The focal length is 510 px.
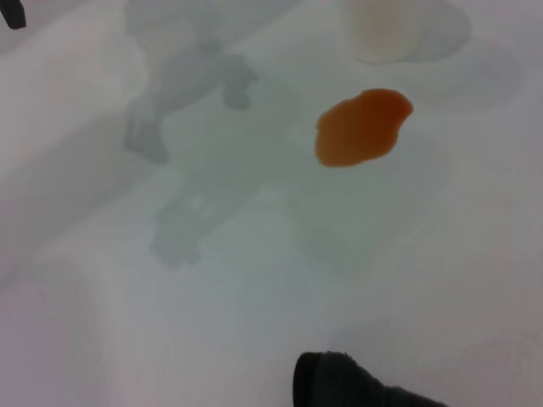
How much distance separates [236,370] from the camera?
256 mm

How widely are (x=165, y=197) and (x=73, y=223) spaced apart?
0.060 m

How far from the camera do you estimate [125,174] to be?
0.348m

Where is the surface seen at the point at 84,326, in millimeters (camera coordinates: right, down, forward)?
(-106, 66, 284)

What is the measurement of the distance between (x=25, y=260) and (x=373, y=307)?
21.0 cm

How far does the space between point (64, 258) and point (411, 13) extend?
1.016ft

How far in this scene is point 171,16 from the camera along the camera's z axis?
1.488 ft

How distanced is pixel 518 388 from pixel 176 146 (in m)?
0.249

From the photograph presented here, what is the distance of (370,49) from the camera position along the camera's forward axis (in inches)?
15.20

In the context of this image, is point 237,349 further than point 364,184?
No

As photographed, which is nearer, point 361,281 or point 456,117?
point 361,281

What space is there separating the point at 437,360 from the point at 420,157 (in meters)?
0.128

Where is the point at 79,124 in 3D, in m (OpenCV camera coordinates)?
(-0.147, -0.060, 0.386)

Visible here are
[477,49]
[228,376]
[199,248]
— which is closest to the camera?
[228,376]

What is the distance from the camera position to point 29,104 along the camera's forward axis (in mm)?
409

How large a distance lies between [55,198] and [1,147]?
80 mm

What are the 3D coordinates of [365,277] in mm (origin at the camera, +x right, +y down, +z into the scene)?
(47, 39, 276)

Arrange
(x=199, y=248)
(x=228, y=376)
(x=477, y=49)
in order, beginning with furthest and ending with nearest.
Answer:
(x=477, y=49), (x=199, y=248), (x=228, y=376)

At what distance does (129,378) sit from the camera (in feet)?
0.858

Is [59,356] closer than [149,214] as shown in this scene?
Yes

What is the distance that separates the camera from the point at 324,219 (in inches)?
11.87

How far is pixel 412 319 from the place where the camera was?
258 mm

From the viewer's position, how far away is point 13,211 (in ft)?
1.124
